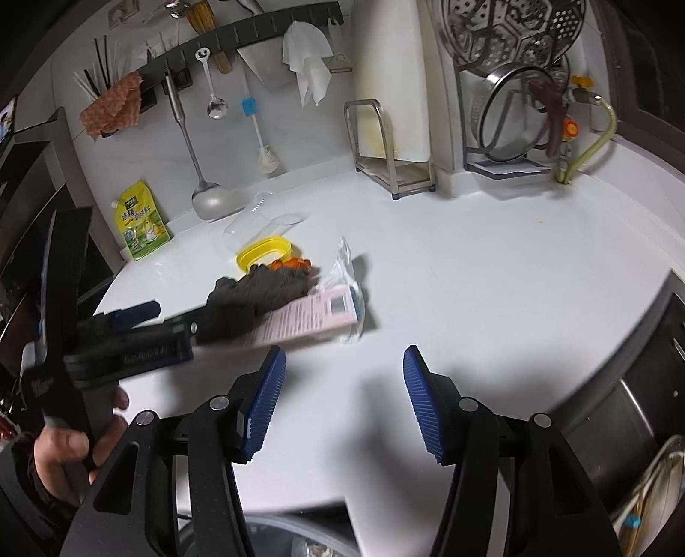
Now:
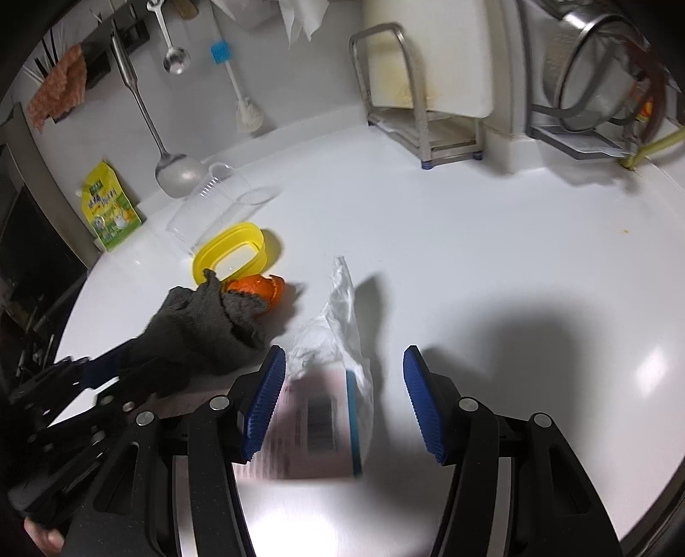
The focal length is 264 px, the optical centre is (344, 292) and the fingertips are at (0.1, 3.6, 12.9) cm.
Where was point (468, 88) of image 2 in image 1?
[416, 144]
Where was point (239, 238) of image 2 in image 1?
[270, 247]
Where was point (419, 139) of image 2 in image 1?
[390, 179]
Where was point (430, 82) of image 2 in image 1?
[396, 140]
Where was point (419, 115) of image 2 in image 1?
[389, 163]
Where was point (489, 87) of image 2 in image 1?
[427, 142]
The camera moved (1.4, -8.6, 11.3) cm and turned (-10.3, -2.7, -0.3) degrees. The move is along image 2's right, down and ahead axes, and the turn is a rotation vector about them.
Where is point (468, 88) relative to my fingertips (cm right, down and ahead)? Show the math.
Same point in image 1: (416, 144)
Lens distortion: too large to triangulate
Estimated depth ≈ 13.8 cm
Right of the camera ≈ 9.4 cm
Down from the camera ≈ -15.4 cm
From the fingertips = (right, down, depth) − fingertips = (9.4, -15.4, 13.8) − (0.1, 3.6, 12.9) = (9.3, -19.0, 0.9) cm
If I closed now, would that point be between the fingertips? no
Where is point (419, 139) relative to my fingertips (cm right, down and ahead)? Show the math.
Same point in image 1: (390, 179)
Lens distortion: too large to triangulate
Estimated depth ≈ 23.0 cm
Right of the camera ≈ 7.8 cm
Down from the camera ≈ -15.7 cm
From the fingertips = (right, down, depth) − fingertips = (7.8, -15.7, 23.0) − (0.1, 3.6, 12.9) = (7.7, -19.3, 10.1) cm
If I closed now, would that point be between the fingertips? no
